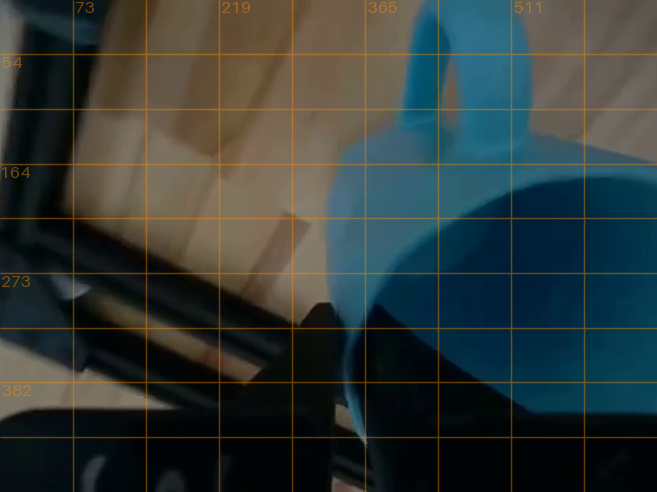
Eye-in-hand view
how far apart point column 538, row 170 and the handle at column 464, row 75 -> about 22 mm
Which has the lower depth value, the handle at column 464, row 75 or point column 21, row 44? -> the handle at column 464, row 75
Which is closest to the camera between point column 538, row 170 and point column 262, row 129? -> point column 538, row 170
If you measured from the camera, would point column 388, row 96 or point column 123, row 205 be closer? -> point column 388, row 96
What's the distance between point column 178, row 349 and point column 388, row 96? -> about 146 mm
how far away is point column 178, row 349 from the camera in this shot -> about 207 mm
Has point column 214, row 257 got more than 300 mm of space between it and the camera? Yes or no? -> no
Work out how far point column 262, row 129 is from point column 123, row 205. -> about 67 mm
